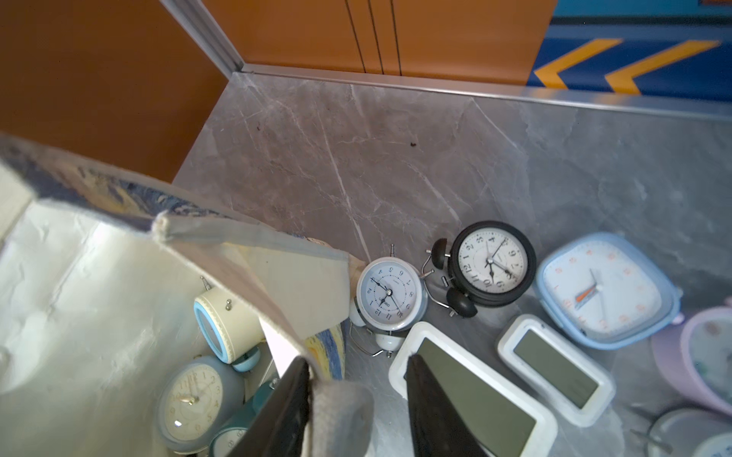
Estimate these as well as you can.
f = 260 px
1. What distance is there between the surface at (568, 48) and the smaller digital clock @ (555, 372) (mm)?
~366 mm
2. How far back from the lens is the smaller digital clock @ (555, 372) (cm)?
~24.3 cm
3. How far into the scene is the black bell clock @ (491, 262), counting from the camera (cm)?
~27.7 cm
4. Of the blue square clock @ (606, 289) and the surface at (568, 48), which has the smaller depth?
the blue square clock @ (606, 289)
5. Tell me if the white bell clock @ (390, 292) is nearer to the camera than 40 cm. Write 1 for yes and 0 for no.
1
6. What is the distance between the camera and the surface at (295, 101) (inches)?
~19.8 in
